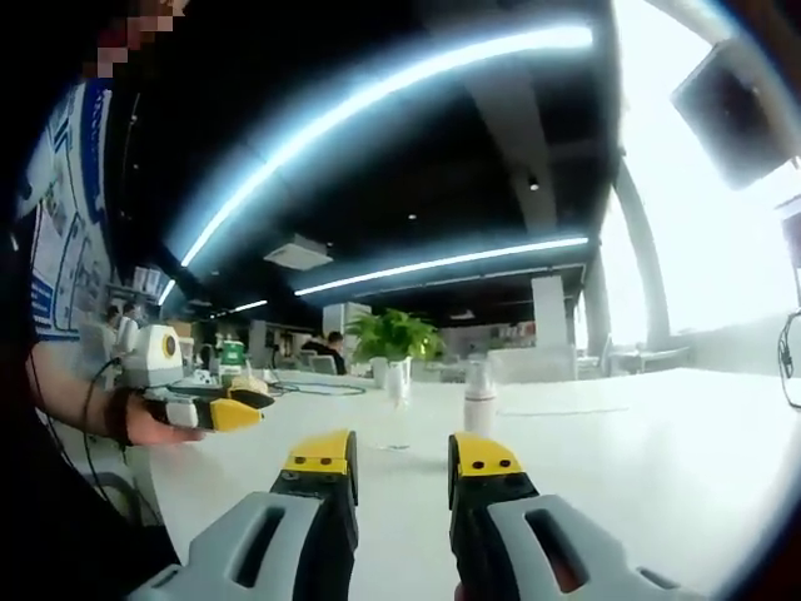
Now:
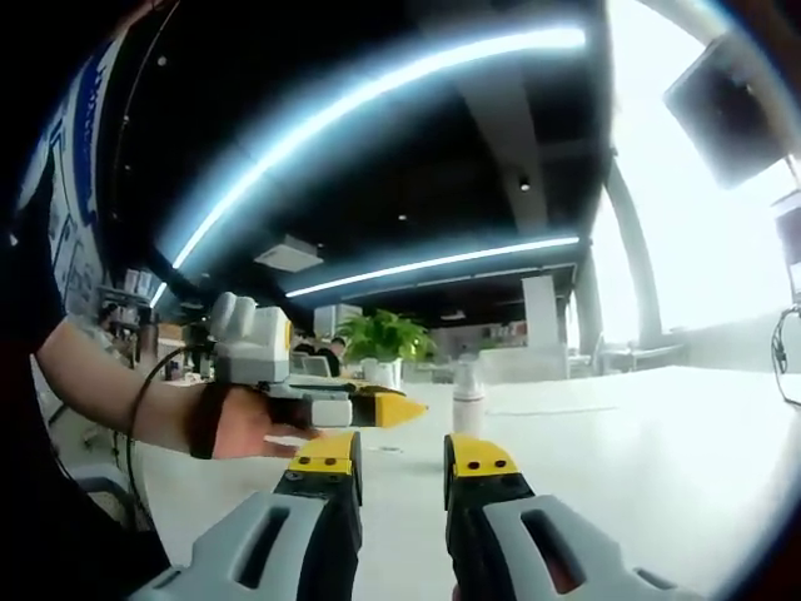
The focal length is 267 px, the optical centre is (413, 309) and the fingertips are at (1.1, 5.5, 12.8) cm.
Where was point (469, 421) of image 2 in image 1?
[480, 420]
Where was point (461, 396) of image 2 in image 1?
[472, 395]
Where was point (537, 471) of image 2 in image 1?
[542, 471]
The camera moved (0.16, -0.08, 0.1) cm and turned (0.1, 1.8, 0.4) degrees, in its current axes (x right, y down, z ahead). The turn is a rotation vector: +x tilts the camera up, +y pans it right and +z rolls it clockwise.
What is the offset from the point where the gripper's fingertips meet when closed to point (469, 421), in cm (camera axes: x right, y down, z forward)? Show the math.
Match in image 1: (480, 420)
Lens distortion: small
Without the rotation = (480, 420) rotated by (-0.1, -1.8, -0.4) degrees = (472, 419)
Disparity in x = 472 − 469 = 3 px, too small to triangulate
Depth ≈ 26.2 cm
Right of the camera ≈ 6.1 cm
Down from the camera ≈ 11.9 cm
From the fingertips = (right, down, depth) − fingertips = (6.1, 11.9, 26.2) − (1.1, 5.5, 12.8) = (5.0, 6.4, 13.4) cm
Is that point where the fingertips would close? no
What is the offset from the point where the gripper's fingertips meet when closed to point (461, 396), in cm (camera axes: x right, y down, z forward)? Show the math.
Match in image 1: (472, 395)
Lens distortion: small
Without the rotation = (472, 395) rotated by (-0.1, -1.8, -0.4) degrees = (464, 395)
Disparity in x = 464 − 461 = 3 px, too small to triangulate
Depth ≈ 27.3 cm
Right of the camera ≈ 5.2 cm
Down from the camera ≈ 9.3 cm
From the fingertips = (right, down, depth) − fingertips = (5.2, 9.3, 27.3) − (1.1, 5.5, 12.8) = (4.1, 3.8, 14.5) cm
Is that point where the fingertips would close? no
